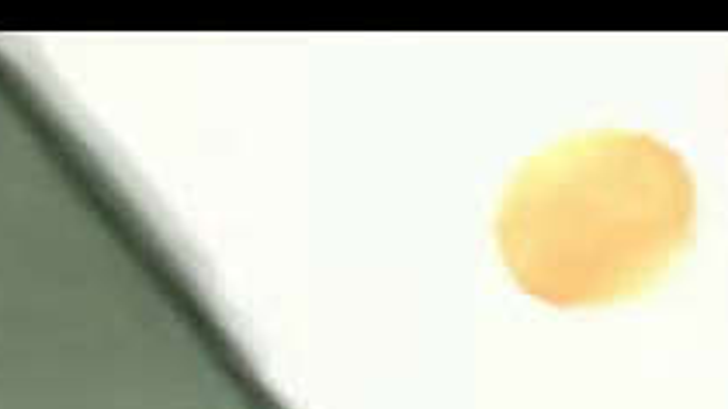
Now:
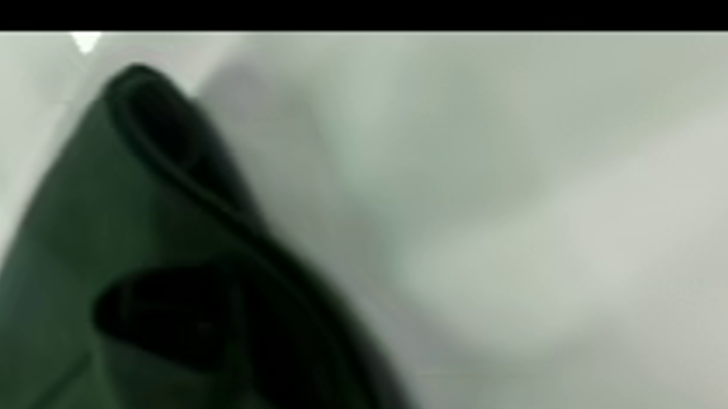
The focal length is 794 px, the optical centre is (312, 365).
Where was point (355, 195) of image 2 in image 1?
out of view
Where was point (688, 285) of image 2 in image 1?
out of view
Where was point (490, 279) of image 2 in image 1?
out of view
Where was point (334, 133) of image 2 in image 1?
out of view
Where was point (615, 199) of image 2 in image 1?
out of view
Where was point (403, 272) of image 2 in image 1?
out of view
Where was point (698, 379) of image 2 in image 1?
out of view
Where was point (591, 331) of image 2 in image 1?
out of view
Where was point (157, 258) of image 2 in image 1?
out of view
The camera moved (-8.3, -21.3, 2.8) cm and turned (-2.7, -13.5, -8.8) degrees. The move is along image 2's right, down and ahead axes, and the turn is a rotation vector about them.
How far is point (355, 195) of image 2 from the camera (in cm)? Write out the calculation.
Same point in image 1: out of view, so can't triangulate
Estimated depth ≈ 15.5 cm
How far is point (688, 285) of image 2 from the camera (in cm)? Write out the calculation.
Same point in image 1: out of view, so can't triangulate
Estimated depth ≈ 11.8 cm
